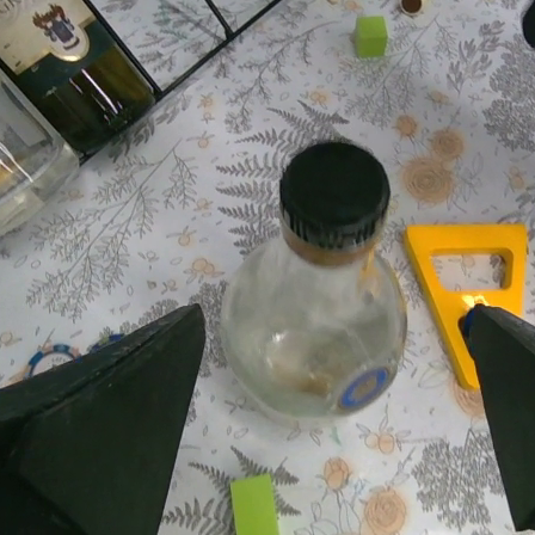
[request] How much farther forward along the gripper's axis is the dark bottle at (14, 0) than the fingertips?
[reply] 23.8 cm.
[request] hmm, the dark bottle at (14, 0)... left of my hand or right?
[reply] Left.
